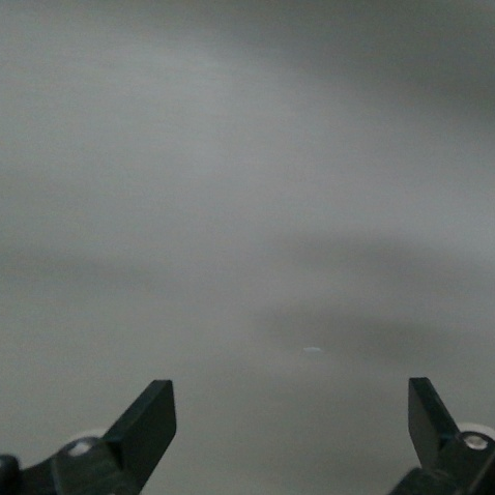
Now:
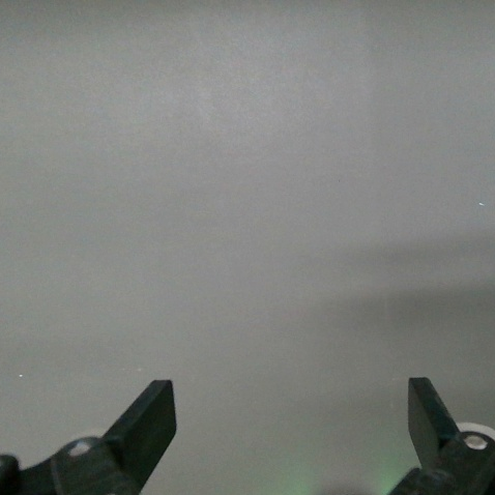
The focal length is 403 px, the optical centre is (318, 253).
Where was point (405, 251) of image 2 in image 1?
[206, 377]
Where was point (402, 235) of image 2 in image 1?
[206, 358]
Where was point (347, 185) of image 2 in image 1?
[150, 280]
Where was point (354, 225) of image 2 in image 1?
[149, 329]
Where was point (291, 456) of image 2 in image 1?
out of view
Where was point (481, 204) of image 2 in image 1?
[311, 349]
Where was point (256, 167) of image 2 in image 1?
[35, 221]
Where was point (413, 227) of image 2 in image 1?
[222, 352]
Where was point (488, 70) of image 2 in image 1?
[356, 198]
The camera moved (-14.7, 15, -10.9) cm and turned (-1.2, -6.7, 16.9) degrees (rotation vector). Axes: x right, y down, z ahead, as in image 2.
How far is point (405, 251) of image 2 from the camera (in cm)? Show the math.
Match in image 1: (206, 377)
Lens distortion: small
Without the rotation = (206, 377) rotated by (1.2, 6.7, -16.9) degrees = (293, 385)
Disparity in y = 385 - 251 = 134 px
Pixels from centre = 385 - 253 = 132 px
Depth = (focal length * move down - pixels from centre * move ahead) / disparity = (403 * 15 - 132 * (-10.9)) / 134 = (6045 - (-1438.8)) / 134 = 7483.8 / 134 = 55.8 cm
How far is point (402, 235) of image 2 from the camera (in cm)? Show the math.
Match in image 1: (206, 358)
Lens distortion: small
Without the rotation = (206, 358) rotated by (1.2, 6.7, -16.9) degrees = (288, 368)
Disparity in y = 368 - 235 = 133 px
Pixels from centre = 368 - 253 = 115 px
Depth = (focal length * move down - pixels from centre * move ahead) / disparity = (403 * 15 - 115 * (-10.9)) / 133 = (6045 - (-1253.5)) / 133 = 7298.5 / 133 = 54.9 cm
